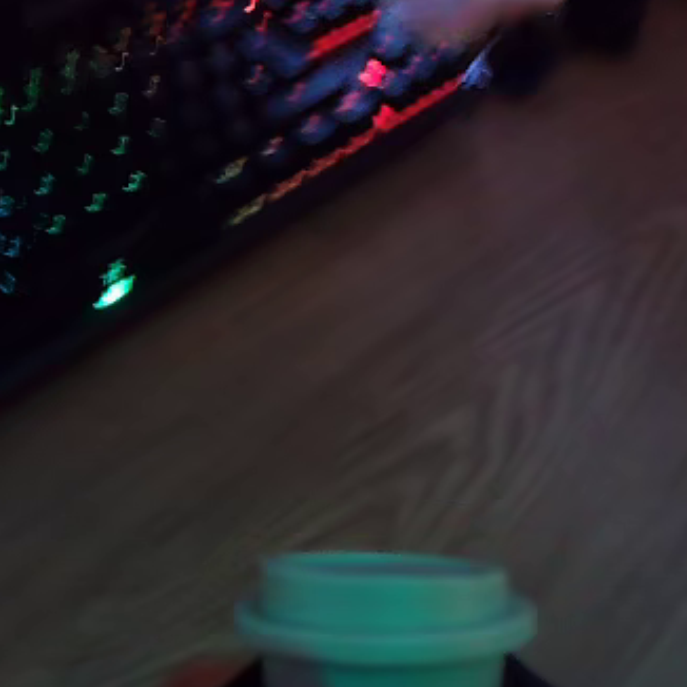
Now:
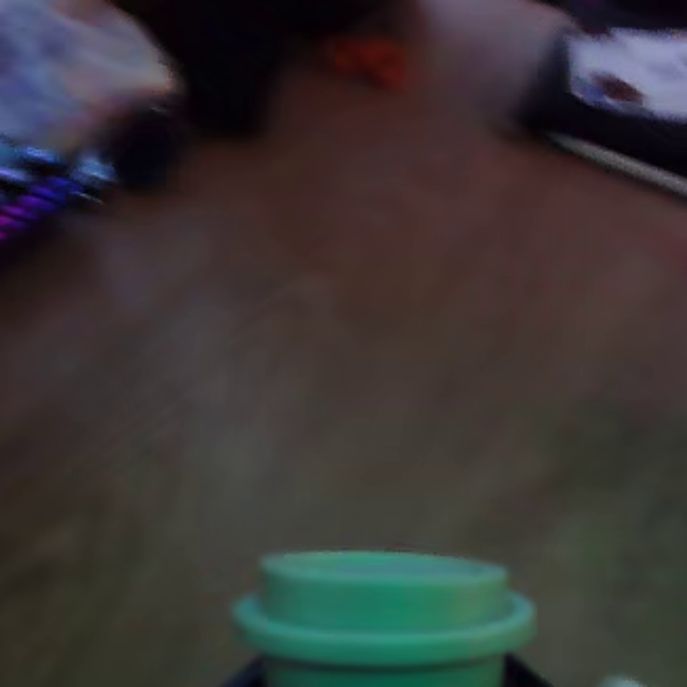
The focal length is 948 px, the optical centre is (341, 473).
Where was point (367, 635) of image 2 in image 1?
moved
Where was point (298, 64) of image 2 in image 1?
out of view
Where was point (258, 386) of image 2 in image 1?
[628, 309]
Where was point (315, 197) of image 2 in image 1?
[683, 127]
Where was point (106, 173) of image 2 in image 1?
[487, 77]
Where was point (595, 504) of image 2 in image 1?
out of view
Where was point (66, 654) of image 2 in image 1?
[461, 525]
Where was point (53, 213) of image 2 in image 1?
[446, 112]
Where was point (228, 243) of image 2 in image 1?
[599, 163]
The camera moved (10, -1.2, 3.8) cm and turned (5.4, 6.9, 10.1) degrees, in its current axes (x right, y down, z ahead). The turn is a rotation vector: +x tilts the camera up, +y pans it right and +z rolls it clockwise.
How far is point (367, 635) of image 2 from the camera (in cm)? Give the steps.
Match in image 1: it moved, so can't triangulate
Depth by eye: about 10.2 cm
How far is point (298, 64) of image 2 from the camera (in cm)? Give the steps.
Match in image 1: out of view, so can't triangulate
Depth by eye: about 57.7 cm
